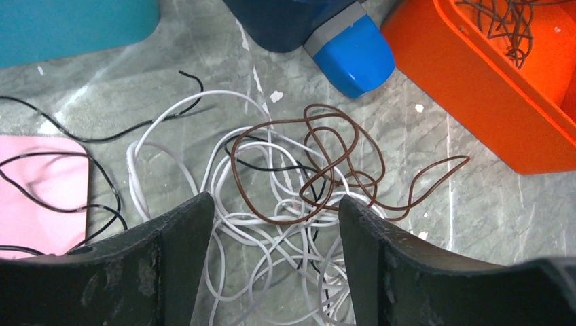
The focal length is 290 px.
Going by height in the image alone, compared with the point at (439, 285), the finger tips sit higher.
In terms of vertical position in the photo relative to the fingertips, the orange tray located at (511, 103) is further up.
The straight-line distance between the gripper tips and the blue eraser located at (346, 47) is 0.11 m.
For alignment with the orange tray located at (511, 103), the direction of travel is right.
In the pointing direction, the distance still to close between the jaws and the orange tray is 0.07 m.
